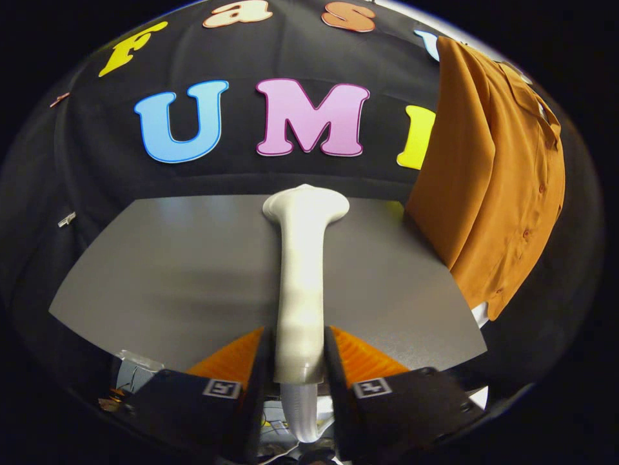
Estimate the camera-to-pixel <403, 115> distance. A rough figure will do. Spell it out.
sixty-one centimetres

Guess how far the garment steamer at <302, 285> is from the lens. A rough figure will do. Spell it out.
sixteen centimetres

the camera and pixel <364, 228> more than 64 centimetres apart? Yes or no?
no

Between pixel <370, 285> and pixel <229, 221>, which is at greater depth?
pixel <229, 221>

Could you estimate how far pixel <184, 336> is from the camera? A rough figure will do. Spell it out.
fourteen centimetres

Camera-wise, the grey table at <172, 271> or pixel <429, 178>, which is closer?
the grey table at <172, 271>

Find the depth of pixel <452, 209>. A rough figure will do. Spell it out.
twenty-two centimetres

